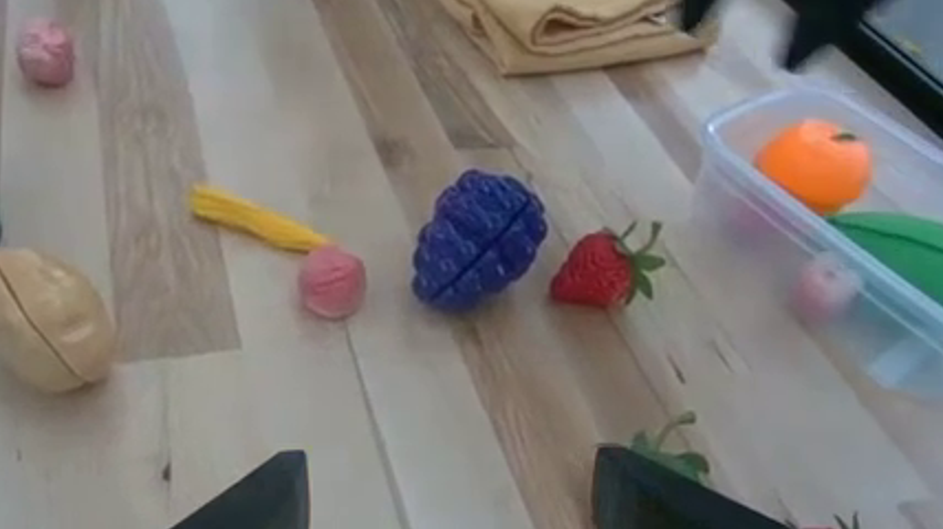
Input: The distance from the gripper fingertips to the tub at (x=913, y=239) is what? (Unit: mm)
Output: Approximately 322 mm.
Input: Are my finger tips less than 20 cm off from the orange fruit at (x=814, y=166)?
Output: no
